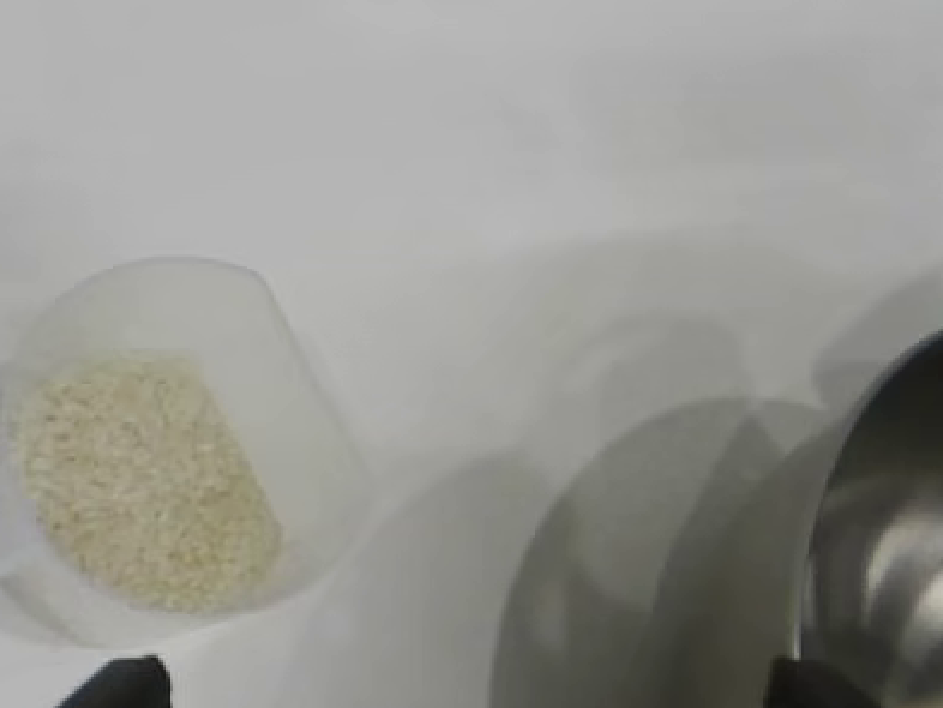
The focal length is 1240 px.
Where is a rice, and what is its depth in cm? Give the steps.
Position in the image: (147, 493)
Edges: (80, 363), (203, 610)
Span in pixels = sqrt((203 - 80)^2 + (610 - 363)^2) = 276 px
Actual span: about 5.8 cm
Distance = focal length * actual span / span in pixels = 1240 * 5.8 / 276 = 26.1 cm
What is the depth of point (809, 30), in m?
0.465
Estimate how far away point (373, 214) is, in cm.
35.4
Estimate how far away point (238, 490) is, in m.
0.270
